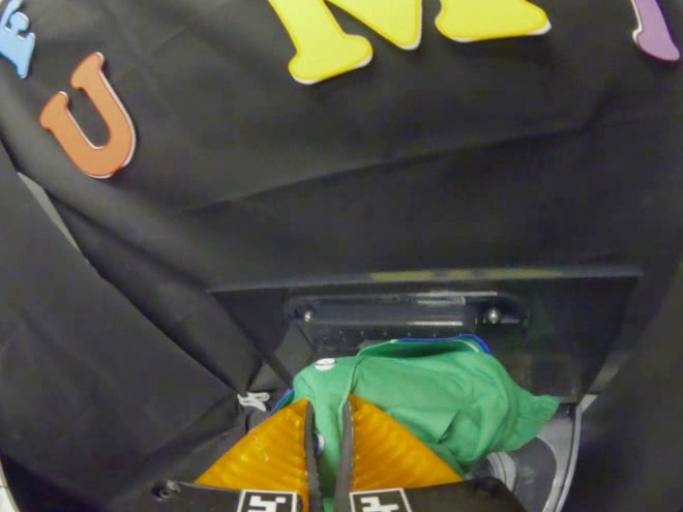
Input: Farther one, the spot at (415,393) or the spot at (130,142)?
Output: spot at (130,142)
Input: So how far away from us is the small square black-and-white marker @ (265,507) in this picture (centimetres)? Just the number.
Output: 5.4
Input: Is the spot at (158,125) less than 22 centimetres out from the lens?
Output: no
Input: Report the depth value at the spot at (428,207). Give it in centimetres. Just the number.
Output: 54.5
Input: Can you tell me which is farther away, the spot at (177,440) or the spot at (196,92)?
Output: spot at (177,440)
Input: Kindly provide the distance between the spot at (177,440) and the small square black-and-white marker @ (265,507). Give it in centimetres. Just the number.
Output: 125.2
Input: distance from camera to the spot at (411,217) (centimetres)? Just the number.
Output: 57.0
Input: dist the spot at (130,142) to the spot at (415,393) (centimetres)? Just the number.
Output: 73.1
